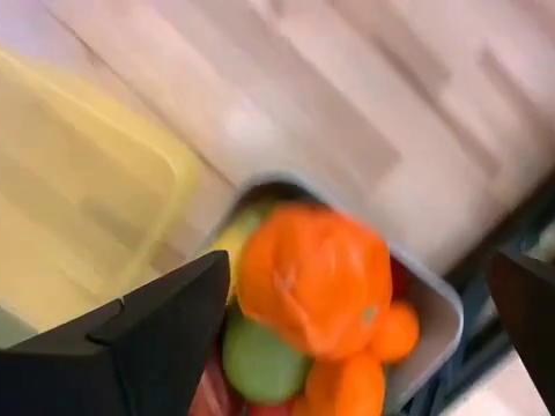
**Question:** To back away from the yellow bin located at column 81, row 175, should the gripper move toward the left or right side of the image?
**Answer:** Right

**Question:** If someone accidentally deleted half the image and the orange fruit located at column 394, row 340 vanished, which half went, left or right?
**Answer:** Right

